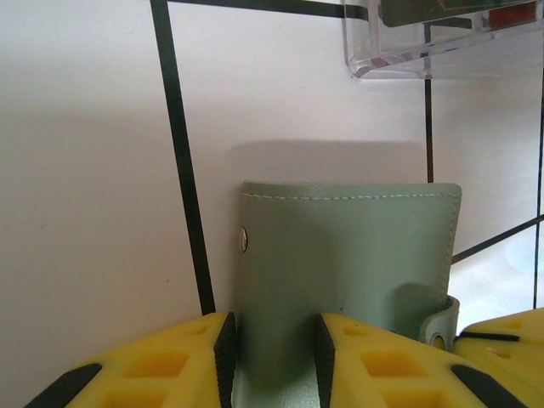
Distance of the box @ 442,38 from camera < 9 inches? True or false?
True.
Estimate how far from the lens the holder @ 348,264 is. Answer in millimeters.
93 millimeters.
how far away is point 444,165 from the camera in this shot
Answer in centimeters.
14.1 centimeters.
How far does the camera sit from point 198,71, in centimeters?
8.4 centimeters.
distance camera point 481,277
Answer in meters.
0.168 meters.
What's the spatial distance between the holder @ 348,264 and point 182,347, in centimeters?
4.8 centimeters.
